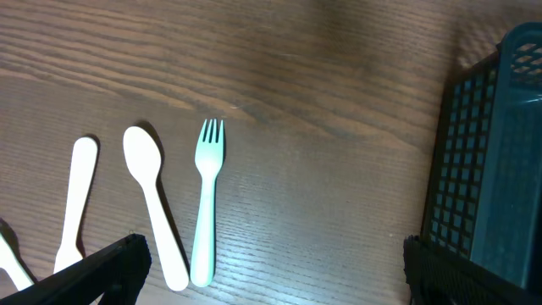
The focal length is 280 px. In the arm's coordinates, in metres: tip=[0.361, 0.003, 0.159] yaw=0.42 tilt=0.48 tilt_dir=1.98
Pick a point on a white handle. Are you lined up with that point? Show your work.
White handle: pixel (201, 271)
Going straight down, the gripper lands at: (271, 193)
Offset right in the image: about -0.066 m
Offset up in the image: about -0.075 m
Image right, in the arm's axes = (cos(yaw), sin(yaw)) = (cos(0.42), sin(0.42)) = (0.913, 0.408)
Image up, in the arm's axes = (-sin(yaw), cos(yaw)) = (-0.408, 0.913)
Move = offset right * image right + offset up * image up = -0.066 * (0.913, 0.408) + (-0.075) * (-0.408, 0.913) = (-0.030, -0.095) m
New position = tip + move = (0.361, 0.003) + (-0.030, -0.095) = (0.331, -0.092) m
Length of the move = sqrt((-0.030)^2 + (-0.095)^2) = 0.100 m
Lined up (within 0.02 m)? 0.100 >= 0.02, so no
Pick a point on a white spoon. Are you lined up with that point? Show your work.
White spoon: pixel (141, 152)
Going straight down, the gripper lands at: (271, 193)
Offset right in the image: about -0.123 m
Offset up in the image: about 0.038 m
Image right, in the arm's axes = (cos(yaw), sin(yaw)) = (cos(0.42), sin(0.42)) = (0.913, 0.408)
Image up, in the arm's axes = (-sin(yaw), cos(yaw)) = (-0.408, 0.913)
Move = offset right * image right + offset up * image up = -0.123 * (0.913, 0.408) + 0.038 * (-0.408, 0.913) = (-0.128, -0.015) m
New position = tip + move = (0.361, 0.003) + (-0.128, -0.015) = (0.233, -0.012) m
Length of the move = sqrt((-0.128)^2 + (-0.015)^2) = 0.129 m
Lined up (within 0.02 m)? 0.129 >= 0.02, so no
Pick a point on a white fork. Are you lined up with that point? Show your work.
White fork: pixel (209, 148)
Going straight down, the gripper lands at: (271, 193)
Offset right in the image: about -0.058 m
Offset up in the image: about 0.042 m
Image right, in the arm's axes = (cos(yaw), sin(yaw)) = (cos(0.42), sin(0.42)) = (0.913, 0.408)
Image up, in the arm's axes = (-sin(yaw), cos(yaw)) = (-0.408, 0.913)
Move = offset right * image right + offset up * image up = -0.058 * (0.913, 0.408) + 0.042 * (-0.408, 0.913) = (-0.070, 0.015) m
New position = tip + move = (0.361, 0.003) + (-0.070, 0.015) = (0.291, 0.018) m
Length of the move = sqrt((-0.070)^2 + 0.015^2) = 0.072 m
Lined up (within 0.02 m)? 0.072 >= 0.02, so no
